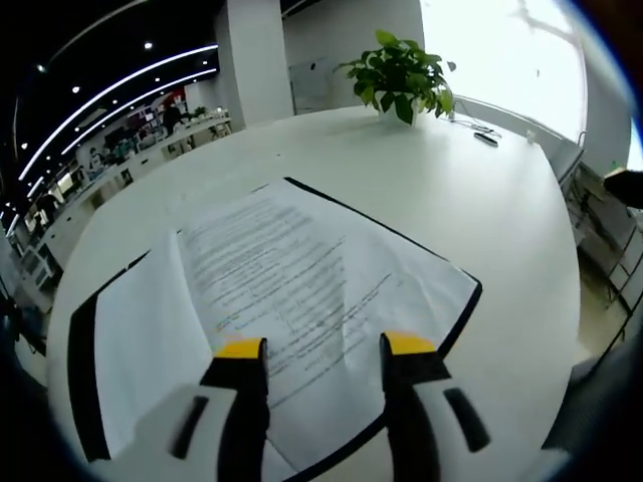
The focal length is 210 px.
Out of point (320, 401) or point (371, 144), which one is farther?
point (371, 144)

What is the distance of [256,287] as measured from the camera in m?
0.16

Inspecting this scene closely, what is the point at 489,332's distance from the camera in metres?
0.12

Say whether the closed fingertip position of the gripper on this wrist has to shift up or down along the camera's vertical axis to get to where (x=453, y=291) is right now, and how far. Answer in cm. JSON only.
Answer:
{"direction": "up", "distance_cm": 2.0}

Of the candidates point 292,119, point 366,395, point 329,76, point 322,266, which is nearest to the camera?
point 366,395

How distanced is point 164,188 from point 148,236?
0.788ft

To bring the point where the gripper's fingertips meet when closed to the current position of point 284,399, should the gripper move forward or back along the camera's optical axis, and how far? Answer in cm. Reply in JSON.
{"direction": "back", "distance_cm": 1.9}

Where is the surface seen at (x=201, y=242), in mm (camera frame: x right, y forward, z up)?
(-140, 213, -2)

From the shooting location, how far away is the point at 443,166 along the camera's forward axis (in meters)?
0.35

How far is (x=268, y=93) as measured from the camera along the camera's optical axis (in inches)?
86.52

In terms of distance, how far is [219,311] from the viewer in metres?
0.15

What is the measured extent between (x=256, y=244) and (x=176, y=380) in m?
0.15

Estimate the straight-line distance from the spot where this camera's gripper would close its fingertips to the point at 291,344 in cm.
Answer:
2.7

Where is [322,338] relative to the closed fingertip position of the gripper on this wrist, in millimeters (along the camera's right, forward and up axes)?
(-5, 11, -5)

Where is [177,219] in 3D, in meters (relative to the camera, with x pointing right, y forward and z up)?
(-0.241, 0.287, 0.035)

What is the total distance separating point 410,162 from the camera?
0.36 m

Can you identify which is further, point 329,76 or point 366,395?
point 329,76

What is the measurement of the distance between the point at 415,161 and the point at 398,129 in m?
0.31

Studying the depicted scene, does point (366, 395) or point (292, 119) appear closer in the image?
point (366, 395)

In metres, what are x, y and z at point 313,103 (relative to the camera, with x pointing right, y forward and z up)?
(-0.155, 2.828, 2.154)

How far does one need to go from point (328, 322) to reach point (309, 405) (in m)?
0.06

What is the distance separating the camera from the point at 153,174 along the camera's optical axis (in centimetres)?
59.2

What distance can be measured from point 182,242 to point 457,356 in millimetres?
300

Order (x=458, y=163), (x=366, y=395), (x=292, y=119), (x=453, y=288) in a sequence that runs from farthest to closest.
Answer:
1. (x=292, y=119)
2. (x=458, y=163)
3. (x=453, y=288)
4. (x=366, y=395)

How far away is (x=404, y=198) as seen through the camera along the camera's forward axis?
0.27m

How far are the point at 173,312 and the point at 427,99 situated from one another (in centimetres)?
83.5

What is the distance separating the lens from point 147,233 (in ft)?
0.89
